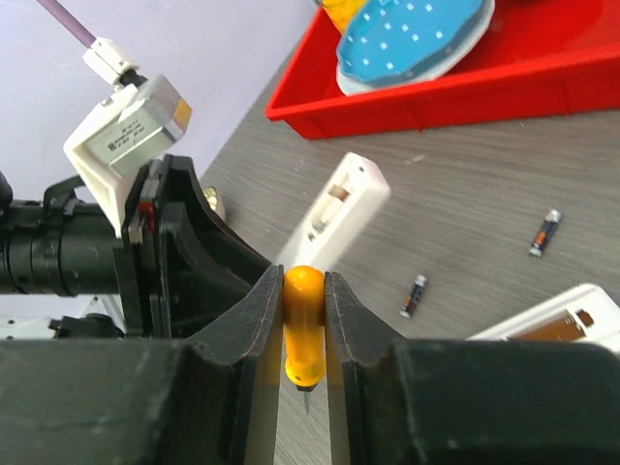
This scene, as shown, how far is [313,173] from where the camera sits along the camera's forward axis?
20.98 inches

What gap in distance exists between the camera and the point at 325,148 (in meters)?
0.544

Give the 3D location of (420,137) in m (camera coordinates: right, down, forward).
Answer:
(0.129, -0.112, 0.447)

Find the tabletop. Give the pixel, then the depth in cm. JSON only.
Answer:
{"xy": [465, 194], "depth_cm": 37.7}

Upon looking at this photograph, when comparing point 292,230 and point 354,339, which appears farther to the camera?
point 292,230

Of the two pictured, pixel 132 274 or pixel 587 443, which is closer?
pixel 587 443

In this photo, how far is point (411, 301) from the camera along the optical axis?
349mm

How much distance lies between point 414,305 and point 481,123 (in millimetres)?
213

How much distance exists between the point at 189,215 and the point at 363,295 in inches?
8.26

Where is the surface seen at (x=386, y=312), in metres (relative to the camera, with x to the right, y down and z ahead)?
(0.072, 0.078, 0.366)

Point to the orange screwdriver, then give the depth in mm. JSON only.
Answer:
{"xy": [303, 334], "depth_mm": 136}

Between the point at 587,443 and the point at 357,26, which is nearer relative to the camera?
the point at 587,443

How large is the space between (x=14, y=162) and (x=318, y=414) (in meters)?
0.608

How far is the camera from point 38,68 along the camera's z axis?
57.5cm

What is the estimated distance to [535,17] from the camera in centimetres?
42.2

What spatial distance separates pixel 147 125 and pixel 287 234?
0.344 metres

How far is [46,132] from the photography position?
60.9 centimetres

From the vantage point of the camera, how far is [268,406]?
0.078 meters

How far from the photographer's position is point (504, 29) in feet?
1.448
